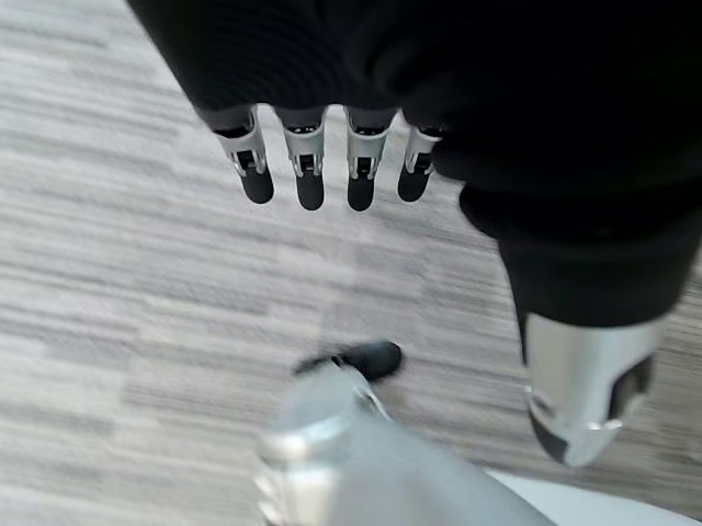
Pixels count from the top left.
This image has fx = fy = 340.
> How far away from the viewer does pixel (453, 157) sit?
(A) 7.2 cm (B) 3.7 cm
(A)
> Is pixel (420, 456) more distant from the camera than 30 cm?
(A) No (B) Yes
(A)
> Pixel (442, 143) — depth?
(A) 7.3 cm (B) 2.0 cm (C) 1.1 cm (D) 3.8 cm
(A)
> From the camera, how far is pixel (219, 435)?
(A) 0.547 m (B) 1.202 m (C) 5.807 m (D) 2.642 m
(A)
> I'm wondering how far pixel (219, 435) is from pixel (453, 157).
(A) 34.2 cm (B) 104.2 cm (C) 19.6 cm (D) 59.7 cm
(D)
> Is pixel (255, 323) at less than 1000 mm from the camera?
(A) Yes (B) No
(A)
